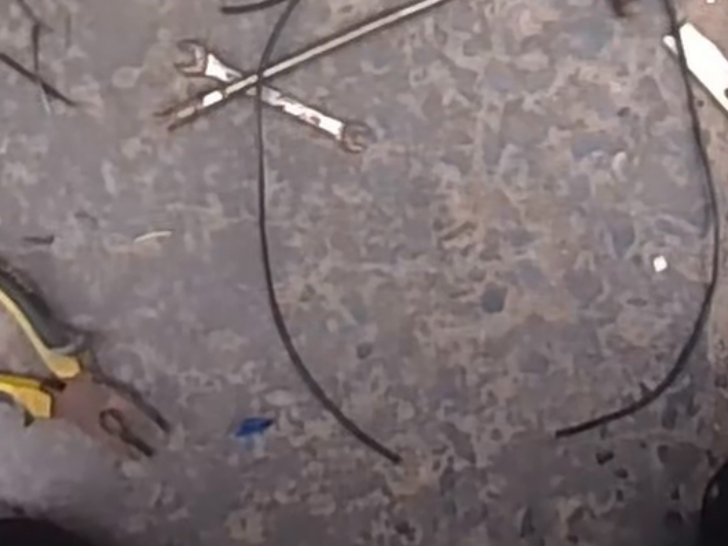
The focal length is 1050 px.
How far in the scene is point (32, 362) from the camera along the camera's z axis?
64.7cm

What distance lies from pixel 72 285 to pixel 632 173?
33.6cm

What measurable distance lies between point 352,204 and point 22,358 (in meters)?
0.213

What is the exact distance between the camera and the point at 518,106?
0.607 meters

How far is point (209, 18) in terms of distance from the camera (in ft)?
1.991

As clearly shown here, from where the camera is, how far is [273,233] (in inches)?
24.61

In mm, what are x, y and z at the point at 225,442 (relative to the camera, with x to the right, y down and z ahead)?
(-80, 100, 650)

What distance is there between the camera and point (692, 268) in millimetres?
617

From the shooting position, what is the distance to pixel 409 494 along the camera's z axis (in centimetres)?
65.0

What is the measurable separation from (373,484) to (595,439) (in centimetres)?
13.7

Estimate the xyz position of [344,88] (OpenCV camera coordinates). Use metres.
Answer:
(-0.010, -0.107, 0.610)

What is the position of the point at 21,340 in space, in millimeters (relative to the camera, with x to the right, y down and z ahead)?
(-196, 38, 645)

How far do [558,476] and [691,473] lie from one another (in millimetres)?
83

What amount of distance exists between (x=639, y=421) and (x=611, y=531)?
71mm

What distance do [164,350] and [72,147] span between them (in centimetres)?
12.9

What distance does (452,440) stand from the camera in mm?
642

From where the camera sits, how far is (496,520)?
650mm

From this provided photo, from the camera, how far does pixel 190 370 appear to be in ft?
2.118
